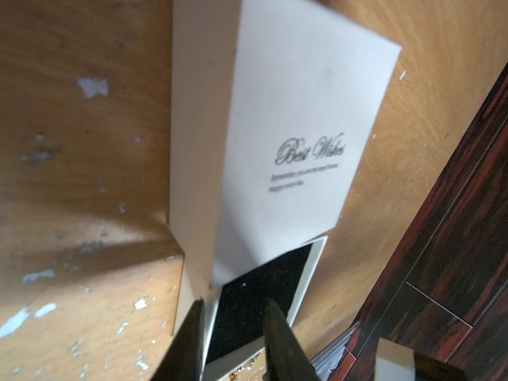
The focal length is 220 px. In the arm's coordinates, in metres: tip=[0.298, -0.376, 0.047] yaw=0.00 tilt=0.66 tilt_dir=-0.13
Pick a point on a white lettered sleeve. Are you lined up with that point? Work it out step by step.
White lettered sleeve: at (300, 119)
Spot straight below the gripper: (190, 260)
Offset right in the image ≈ 0.025 m
Offset up in the image ≈ 0.073 m
Image right, in the arm's axes = (cos(yaw), sin(yaw)) = (cos(0.00), sin(0.00)) = (1.000, 0.000)
Image up, in the arm's axes = (-sin(yaw), cos(yaw)) = (0.000, 1.000)
Move = offset right × image right + offset up × image up = 0.025 × (1.000, 0.000) + 0.073 × (0.000, 1.000) = (0.025, 0.073) m
Target = tip + move = (0.298, -0.376) + (0.025, 0.073) = (0.323, -0.303) m
Length of the move = √(0.025² + 0.073²) = 0.077 m
Lined up (within 0.02 m)? 0.077 ≥ 0.02, so no
